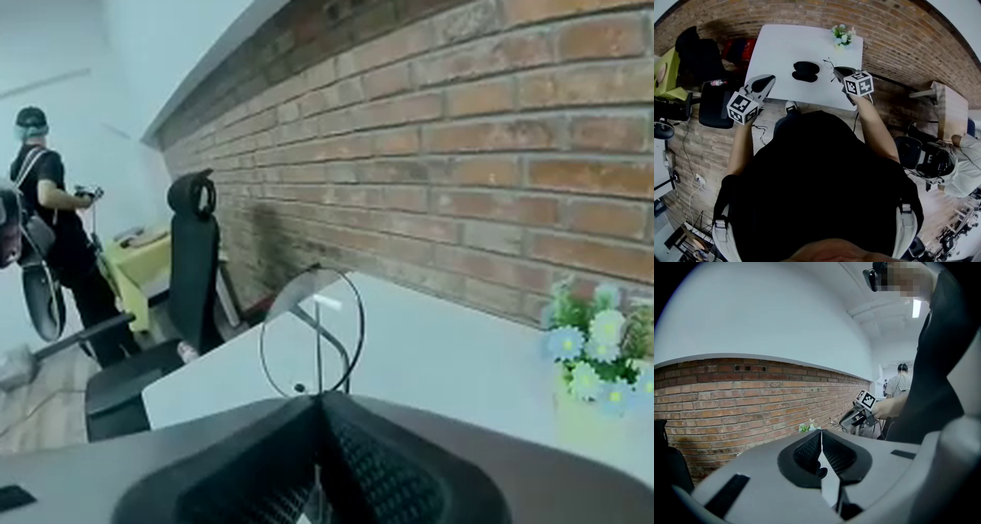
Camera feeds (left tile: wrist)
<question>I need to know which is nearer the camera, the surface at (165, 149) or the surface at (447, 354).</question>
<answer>The surface at (447, 354).</answer>
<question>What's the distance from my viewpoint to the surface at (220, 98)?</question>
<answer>1.13 m.</answer>
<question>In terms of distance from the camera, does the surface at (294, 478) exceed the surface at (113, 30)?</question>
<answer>No.</answer>
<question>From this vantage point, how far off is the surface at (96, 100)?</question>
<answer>2.10 m.</answer>
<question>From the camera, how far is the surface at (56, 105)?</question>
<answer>1.93 m.</answer>
